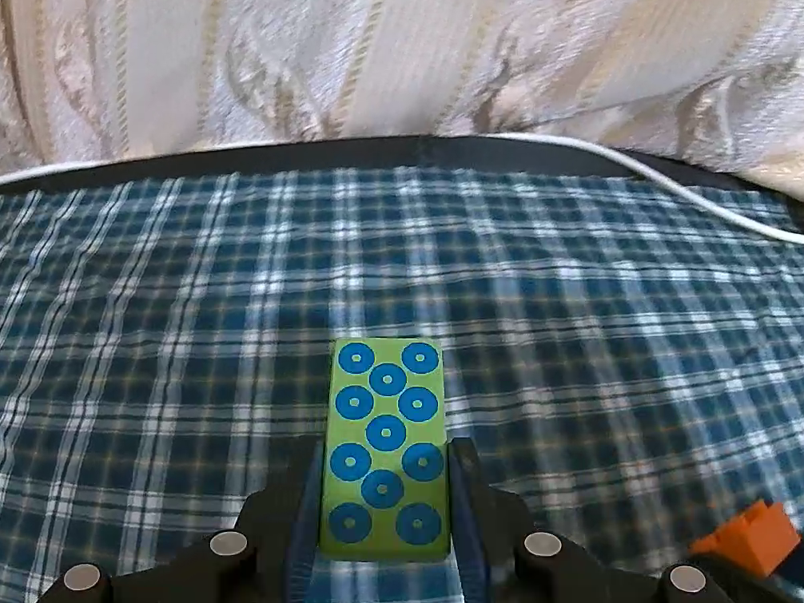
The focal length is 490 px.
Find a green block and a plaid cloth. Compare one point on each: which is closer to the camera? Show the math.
Green block: pixel (387, 438), depth ≈ 11.8 cm
Plaid cloth: pixel (9, 391), depth ≈ 18.1 cm
Comparison: 11.8 < 18.1
Closer: green block
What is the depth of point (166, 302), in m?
0.223
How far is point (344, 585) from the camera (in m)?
0.142
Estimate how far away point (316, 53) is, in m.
0.280
